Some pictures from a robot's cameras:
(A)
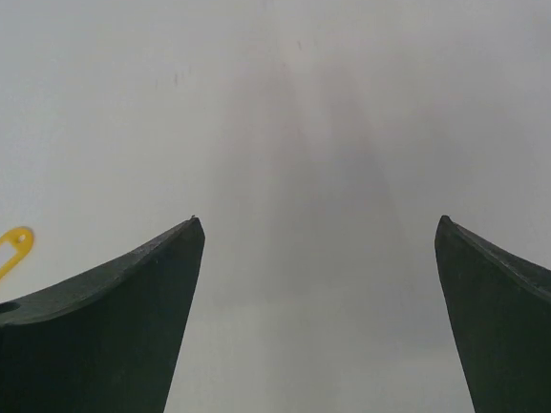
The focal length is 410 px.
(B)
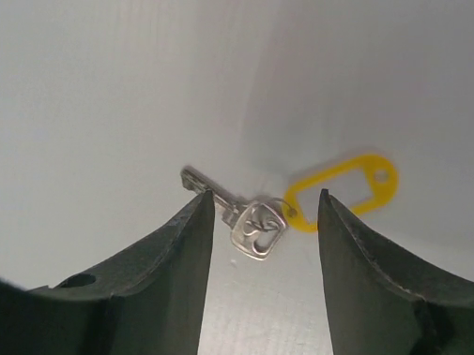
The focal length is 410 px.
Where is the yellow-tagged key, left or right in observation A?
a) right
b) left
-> b)
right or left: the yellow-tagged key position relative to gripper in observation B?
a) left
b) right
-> b)
